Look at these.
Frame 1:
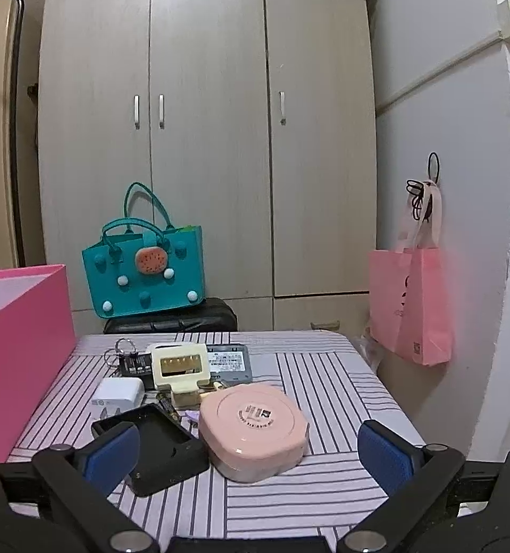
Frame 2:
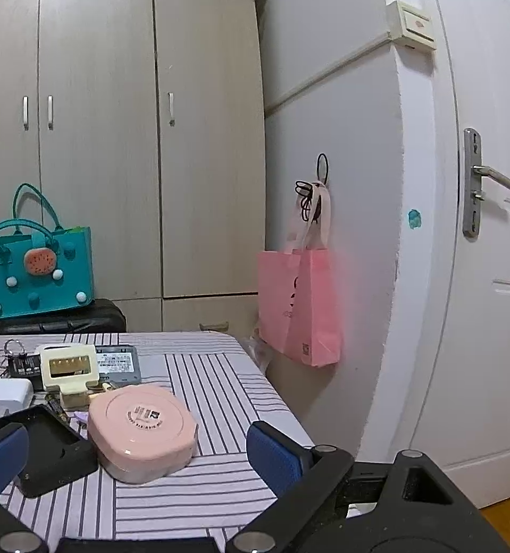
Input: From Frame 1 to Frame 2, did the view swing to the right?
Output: yes
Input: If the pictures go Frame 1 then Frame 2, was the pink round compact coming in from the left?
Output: no
